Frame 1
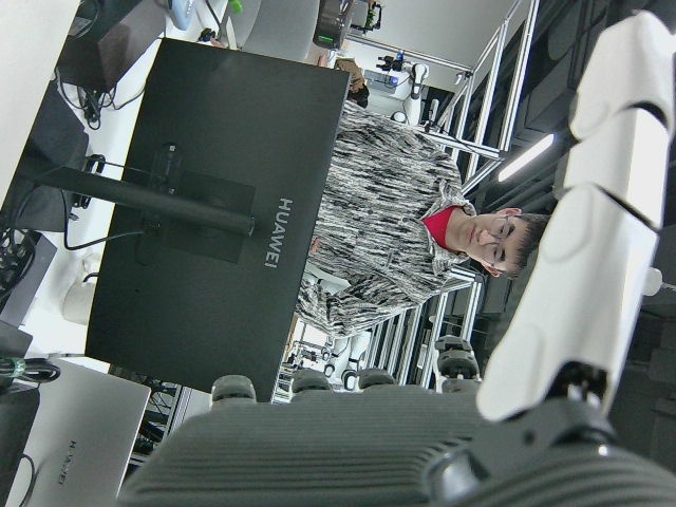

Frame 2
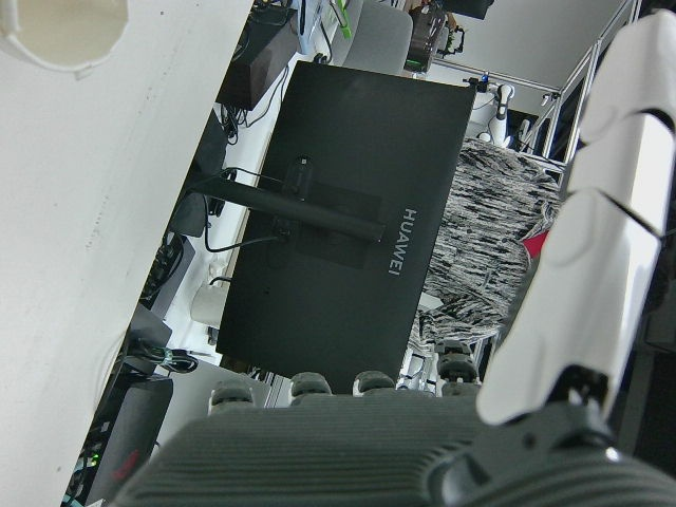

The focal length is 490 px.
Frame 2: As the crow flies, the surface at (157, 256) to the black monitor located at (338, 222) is eleven inches.
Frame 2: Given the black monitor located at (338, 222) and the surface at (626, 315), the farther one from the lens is the black monitor located at (338, 222).
